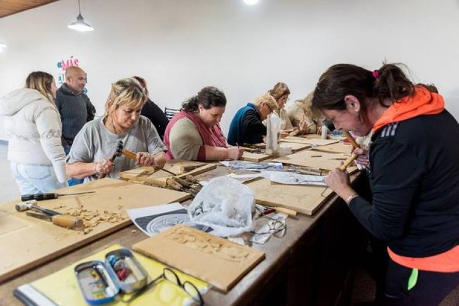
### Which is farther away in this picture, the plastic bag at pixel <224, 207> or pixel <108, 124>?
pixel <108, 124>

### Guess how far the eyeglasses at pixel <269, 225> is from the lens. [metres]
1.127 m

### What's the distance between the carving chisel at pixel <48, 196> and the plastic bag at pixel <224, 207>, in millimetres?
617 mm

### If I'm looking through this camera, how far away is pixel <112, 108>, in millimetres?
1738 mm

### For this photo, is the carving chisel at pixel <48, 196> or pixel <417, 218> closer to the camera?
pixel <417, 218>

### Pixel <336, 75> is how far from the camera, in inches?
47.2 in

